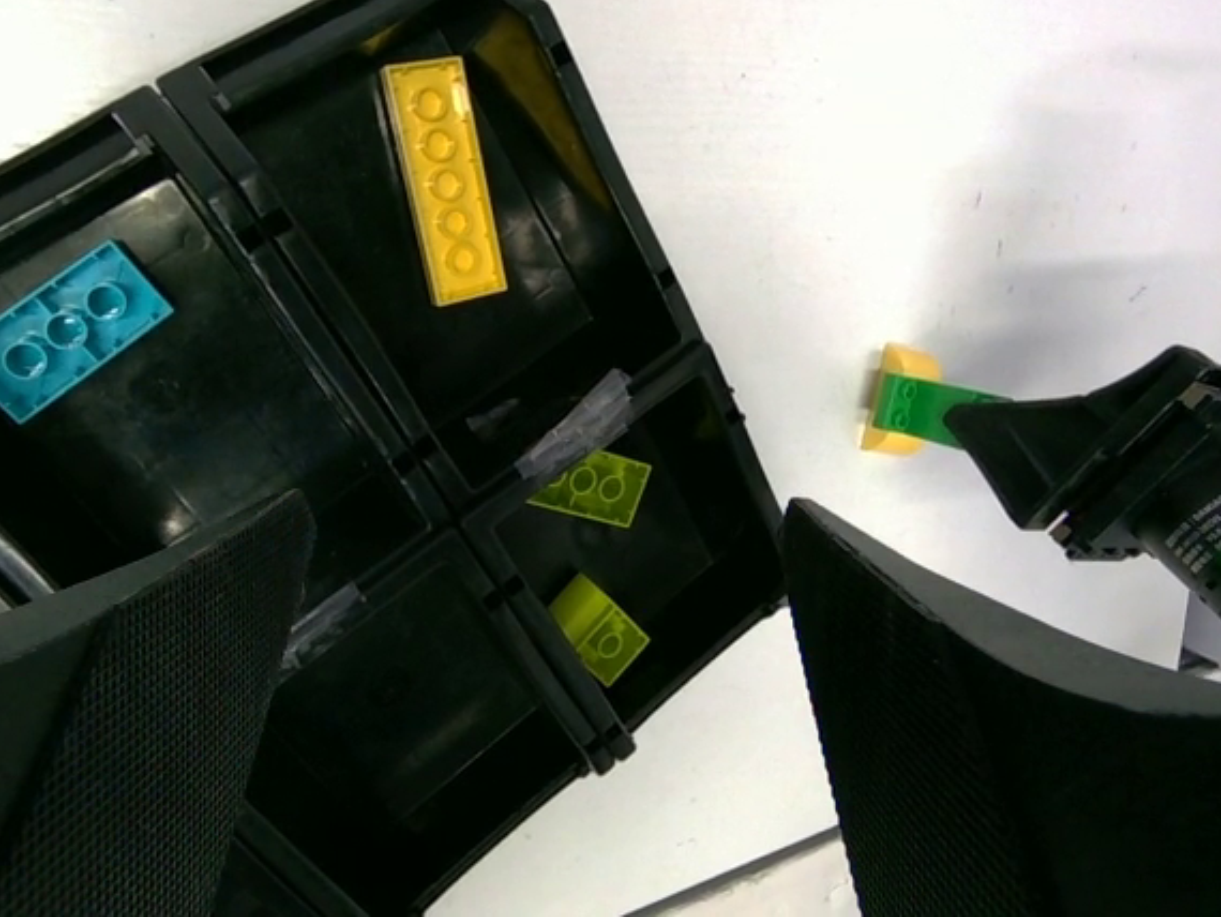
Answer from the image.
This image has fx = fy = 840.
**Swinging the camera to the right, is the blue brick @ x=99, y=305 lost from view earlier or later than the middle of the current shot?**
earlier

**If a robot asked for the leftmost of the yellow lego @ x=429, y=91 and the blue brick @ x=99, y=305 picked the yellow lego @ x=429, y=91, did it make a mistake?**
yes

